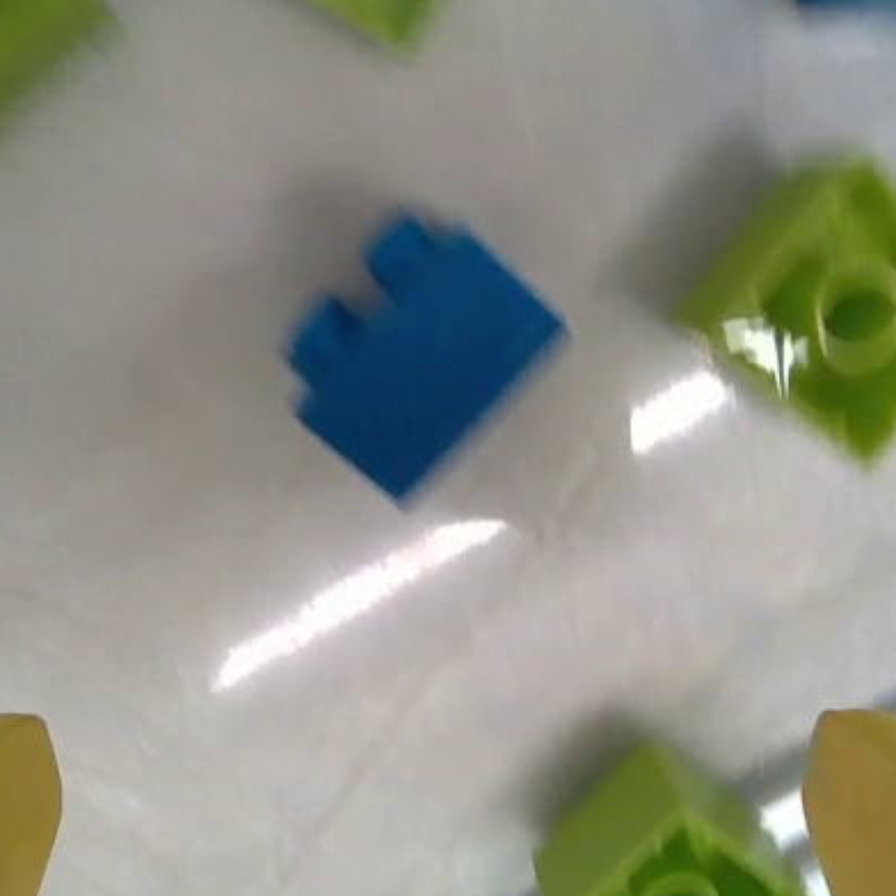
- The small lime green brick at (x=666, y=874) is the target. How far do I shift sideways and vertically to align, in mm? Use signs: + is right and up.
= (39, -55)
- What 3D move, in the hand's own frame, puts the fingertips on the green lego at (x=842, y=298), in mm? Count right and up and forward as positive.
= (57, 34, 49)
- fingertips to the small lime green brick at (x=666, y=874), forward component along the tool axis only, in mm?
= 28
